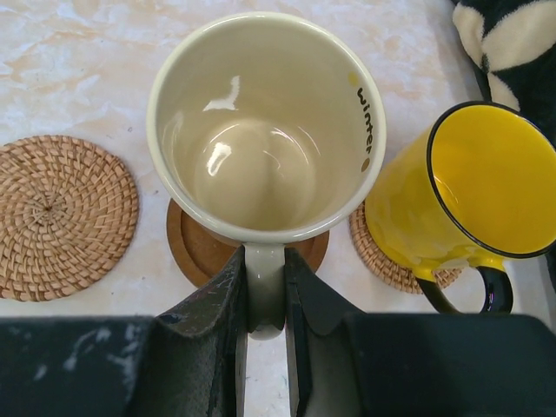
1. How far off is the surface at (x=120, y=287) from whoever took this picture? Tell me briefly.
Looks like 210 millimeters.
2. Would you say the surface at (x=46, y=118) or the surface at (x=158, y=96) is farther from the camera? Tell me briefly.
the surface at (x=46, y=118)
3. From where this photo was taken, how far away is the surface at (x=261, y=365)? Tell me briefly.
213 millimeters or so.
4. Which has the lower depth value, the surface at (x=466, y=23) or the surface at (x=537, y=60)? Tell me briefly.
That's the surface at (x=537, y=60).
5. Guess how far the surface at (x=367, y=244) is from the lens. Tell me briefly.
It's 243 millimeters away.
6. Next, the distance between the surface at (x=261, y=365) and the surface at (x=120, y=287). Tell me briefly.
It comes to 101 millimeters.
